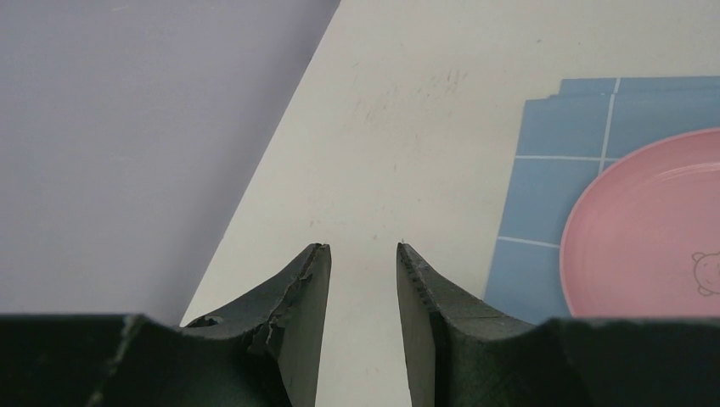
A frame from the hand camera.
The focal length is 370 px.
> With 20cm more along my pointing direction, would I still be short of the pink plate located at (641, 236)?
no
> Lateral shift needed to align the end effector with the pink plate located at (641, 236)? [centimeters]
For the pink plate located at (641, 236): 21.1cm to the right.
